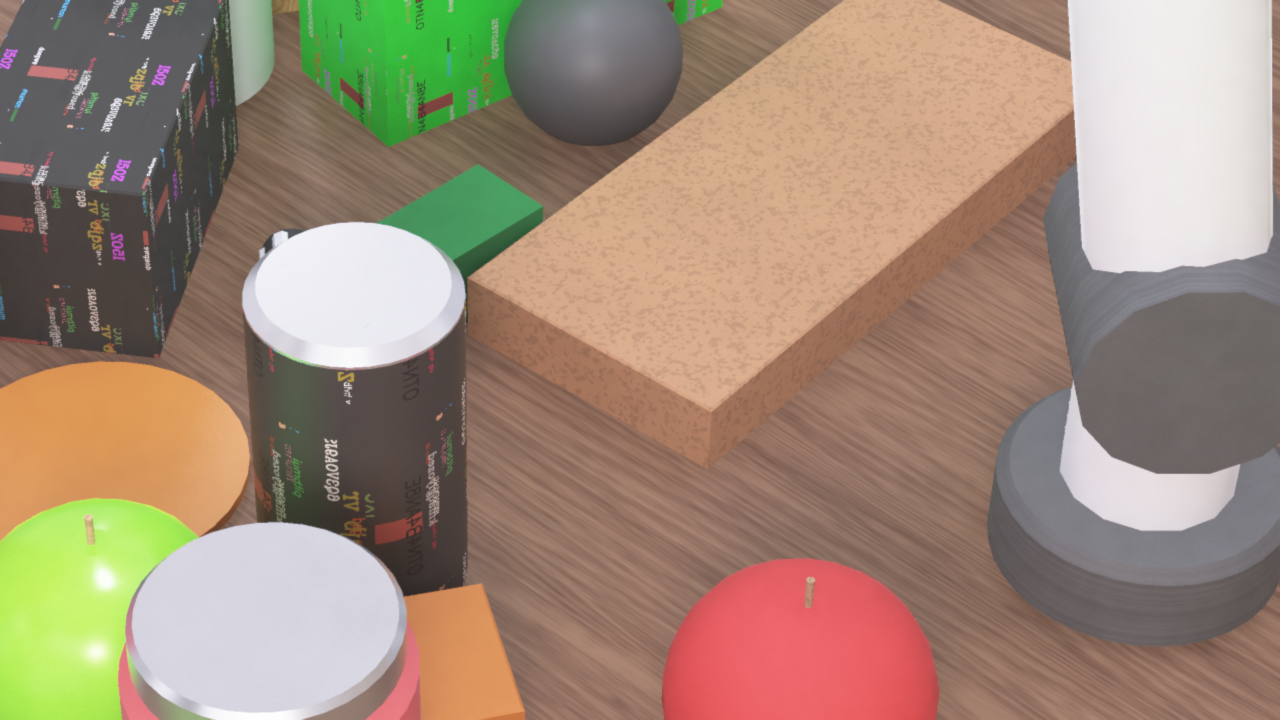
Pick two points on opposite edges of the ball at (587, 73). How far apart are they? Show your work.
Physical size ≈ 6.4 cm
Edges: (505, 73), (681, 73)
Size in the image = 681 - 505 = 176 px
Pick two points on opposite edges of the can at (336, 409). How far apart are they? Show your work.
Physical size ≈ 6.5 cm
Edges: (249, 410), (466, 408)
Size in the image = sqrt((466 - 249)^2 + (410 - 408)^2) = 217 px
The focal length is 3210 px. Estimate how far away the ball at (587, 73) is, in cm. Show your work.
Distance from the camera = focal length * physical size / size in the image = 3210 * 6.4 / 176 = 116.7 cm
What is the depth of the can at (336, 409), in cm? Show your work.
Distance from the camera = focal length * physical size / size in the image = 3210 * 6.5 / 217 = 96.2 cm
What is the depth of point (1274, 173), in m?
1.204
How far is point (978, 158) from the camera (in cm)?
116.0
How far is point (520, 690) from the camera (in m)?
0.994
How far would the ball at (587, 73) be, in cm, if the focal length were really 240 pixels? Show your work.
Distance from the camera = focal length * physical size / size in the image = 240 * 6.4 / 176 = 8.7 cm
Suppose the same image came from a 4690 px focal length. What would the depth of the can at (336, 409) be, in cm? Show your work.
Distance from the camera = focal length * physical size / size in the image = 4690 * 6.5 / 217 = 140.5 cm
